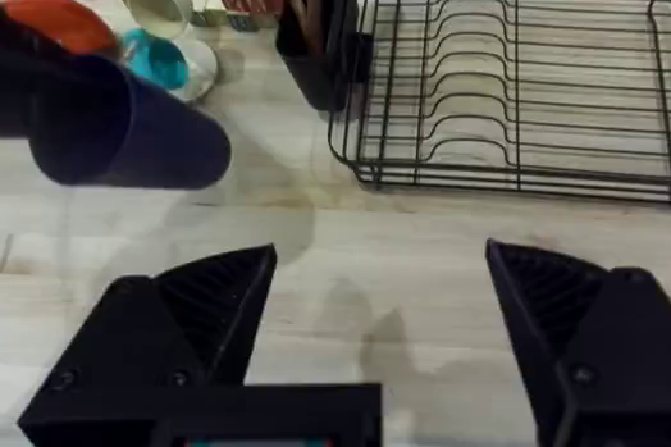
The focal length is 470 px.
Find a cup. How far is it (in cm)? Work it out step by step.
Position in the image: (119, 135)
Edges: (128, 185), (132, 75)
Apparent size = sqrt((132 - 128)**2 + (185 - 75)**2) = 110 px
Actual size ~ 6.2 cm
Depth = focal length * actual size / apparent size = 470 * 6.2 / 110 = 26.5 cm
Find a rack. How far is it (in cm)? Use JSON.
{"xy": [541, 92], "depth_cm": 55.0}
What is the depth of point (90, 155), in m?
0.248
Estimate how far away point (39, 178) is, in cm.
55.2
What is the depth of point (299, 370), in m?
0.458
